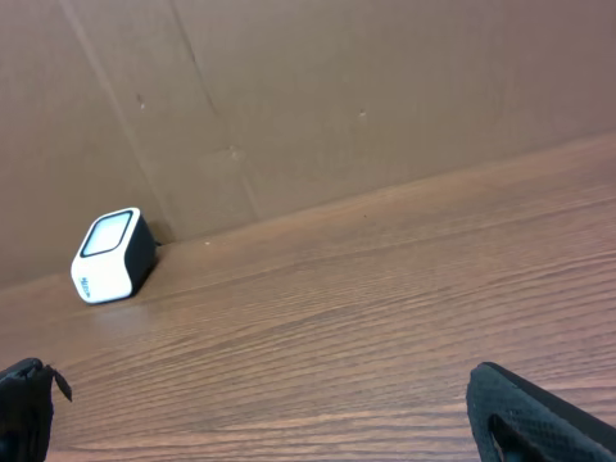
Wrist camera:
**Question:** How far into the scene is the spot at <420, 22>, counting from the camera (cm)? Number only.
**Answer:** 52.1

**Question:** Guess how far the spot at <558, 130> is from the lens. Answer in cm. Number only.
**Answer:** 57.4

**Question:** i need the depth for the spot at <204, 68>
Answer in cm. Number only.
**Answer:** 55.6

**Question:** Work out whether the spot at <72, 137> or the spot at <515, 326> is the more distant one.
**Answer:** spot at <72, 137>

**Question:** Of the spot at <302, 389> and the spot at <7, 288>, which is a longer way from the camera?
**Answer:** spot at <7, 288>

